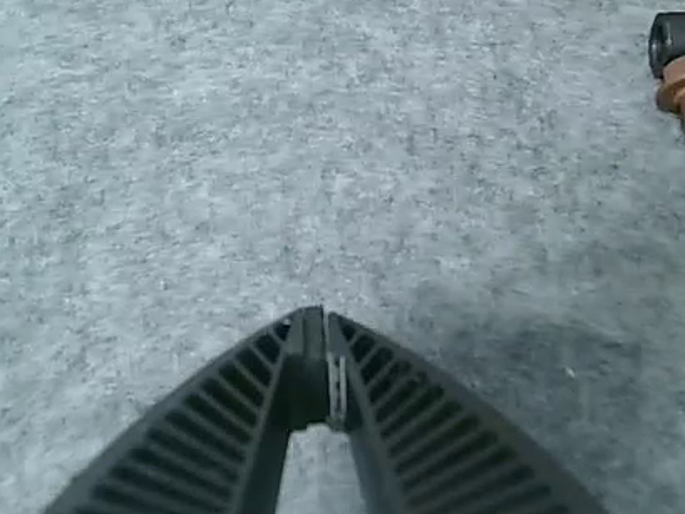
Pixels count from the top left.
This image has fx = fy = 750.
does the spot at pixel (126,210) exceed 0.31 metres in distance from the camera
no
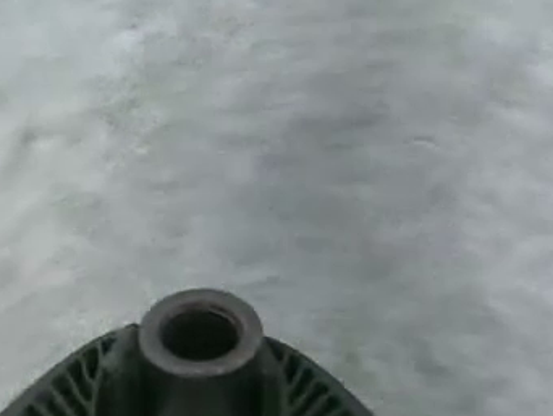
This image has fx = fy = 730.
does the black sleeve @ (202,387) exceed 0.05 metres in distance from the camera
yes
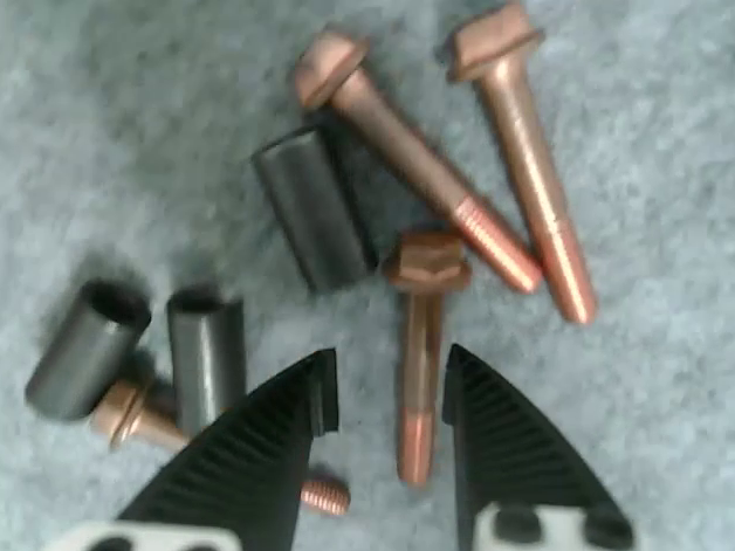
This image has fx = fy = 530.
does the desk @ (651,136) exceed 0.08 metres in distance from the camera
yes
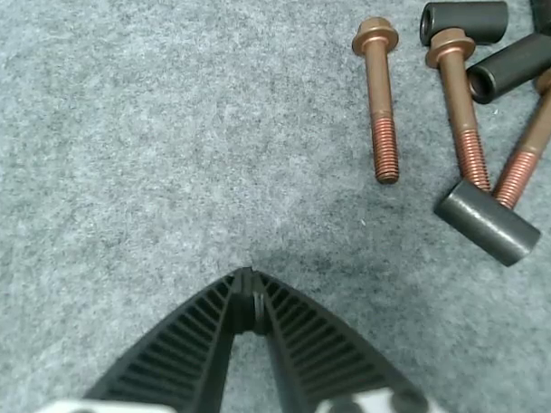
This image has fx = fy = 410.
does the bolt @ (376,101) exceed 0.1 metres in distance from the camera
yes
